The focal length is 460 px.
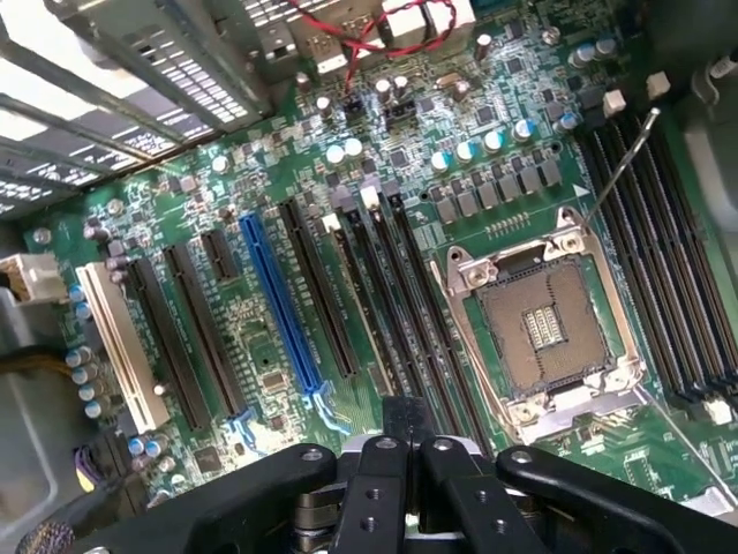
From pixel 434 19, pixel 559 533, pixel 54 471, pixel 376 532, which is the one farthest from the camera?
pixel 54 471

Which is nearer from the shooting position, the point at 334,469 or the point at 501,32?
the point at 334,469

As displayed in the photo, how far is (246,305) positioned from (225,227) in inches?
1.56

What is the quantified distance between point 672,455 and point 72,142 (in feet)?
0.995

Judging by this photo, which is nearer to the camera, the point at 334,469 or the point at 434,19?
the point at 334,469

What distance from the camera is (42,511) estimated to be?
0.647 ft

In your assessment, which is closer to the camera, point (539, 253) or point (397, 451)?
point (397, 451)

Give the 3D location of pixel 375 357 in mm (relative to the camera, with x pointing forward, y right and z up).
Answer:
(224, 4, -37)

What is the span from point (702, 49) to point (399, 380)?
0.631 ft

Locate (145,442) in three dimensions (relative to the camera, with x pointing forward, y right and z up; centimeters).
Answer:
(22.6, -11.1, -8.0)

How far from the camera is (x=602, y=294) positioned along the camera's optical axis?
8.54 inches

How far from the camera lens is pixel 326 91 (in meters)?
0.218

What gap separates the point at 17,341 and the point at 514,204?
246mm

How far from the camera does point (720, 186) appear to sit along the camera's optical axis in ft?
0.673

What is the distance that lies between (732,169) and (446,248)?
0.128 metres

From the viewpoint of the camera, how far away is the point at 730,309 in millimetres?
214

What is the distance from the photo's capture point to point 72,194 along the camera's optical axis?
0.225m

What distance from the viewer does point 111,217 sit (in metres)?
0.227

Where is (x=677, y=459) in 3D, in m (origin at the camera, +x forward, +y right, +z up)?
(0.218, 0.151, -0.086)

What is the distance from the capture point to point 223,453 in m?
0.231

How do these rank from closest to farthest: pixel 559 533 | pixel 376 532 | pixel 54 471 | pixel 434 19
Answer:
pixel 376 532
pixel 559 533
pixel 434 19
pixel 54 471

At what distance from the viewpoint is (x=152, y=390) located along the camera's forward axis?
0.731 feet

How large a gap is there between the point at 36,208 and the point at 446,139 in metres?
0.206
